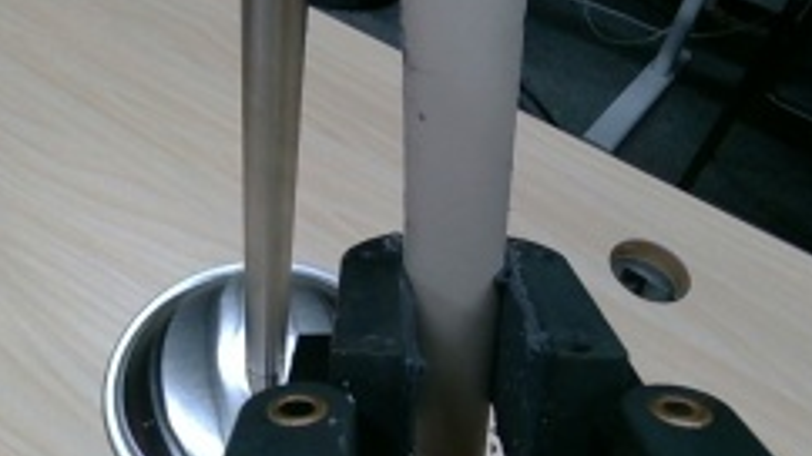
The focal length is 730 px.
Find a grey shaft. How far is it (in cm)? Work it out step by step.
Position in the image: (270, 25)
Endpoints: (242, 119), (299, 121)
Size in the image = √((299 − 242)² + (121 − 119)²) = 57 px
Actual size ≈ 1.8 cm
Depth = focal length × actual size / size in the image = 730 × 1.8 / 57 = 23.1 cm
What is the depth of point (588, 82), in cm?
176.6
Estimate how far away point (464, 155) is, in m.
0.085
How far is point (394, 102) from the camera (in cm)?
51.6
